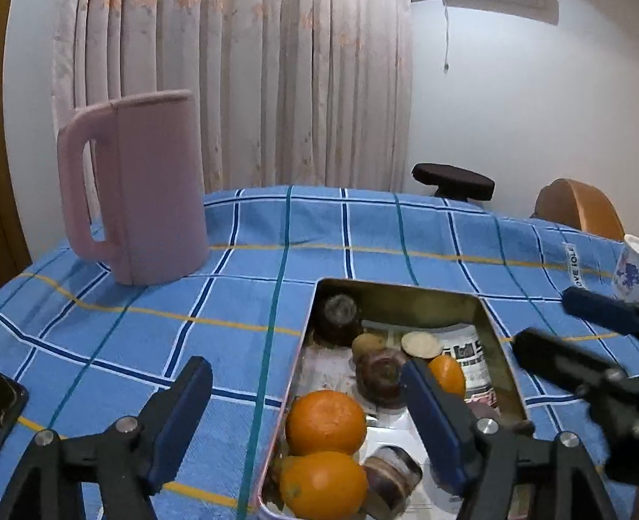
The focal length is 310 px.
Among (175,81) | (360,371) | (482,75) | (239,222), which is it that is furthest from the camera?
(482,75)

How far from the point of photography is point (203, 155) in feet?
3.421

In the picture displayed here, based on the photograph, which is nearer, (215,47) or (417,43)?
(215,47)

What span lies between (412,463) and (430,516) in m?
0.043

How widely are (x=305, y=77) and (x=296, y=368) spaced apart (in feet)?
4.599

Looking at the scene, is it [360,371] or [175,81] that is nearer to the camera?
[360,371]

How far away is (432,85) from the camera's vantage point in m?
2.230

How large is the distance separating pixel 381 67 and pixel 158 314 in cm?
217.9

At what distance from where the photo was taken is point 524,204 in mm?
2212

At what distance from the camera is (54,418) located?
0.147 meters

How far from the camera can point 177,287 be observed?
0.318m

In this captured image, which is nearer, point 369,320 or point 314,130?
point 369,320

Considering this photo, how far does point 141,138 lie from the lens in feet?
0.850

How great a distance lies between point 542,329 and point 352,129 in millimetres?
1751

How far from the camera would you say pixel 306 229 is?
1.382 ft

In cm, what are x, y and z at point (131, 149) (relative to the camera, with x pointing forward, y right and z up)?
(25.9, -18.6, 11.4)

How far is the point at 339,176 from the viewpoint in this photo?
5.912 ft

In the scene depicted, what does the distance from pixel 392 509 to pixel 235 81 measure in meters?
1.304

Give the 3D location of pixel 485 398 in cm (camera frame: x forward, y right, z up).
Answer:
(19.7, 12.8, -10.2)

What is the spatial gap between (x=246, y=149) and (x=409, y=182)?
1.805 m

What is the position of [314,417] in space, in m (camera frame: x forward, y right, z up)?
(0.153, -0.002, -0.085)

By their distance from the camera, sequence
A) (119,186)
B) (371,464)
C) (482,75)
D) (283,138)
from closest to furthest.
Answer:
(371,464) < (119,186) < (283,138) < (482,75)

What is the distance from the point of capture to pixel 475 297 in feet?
0.822
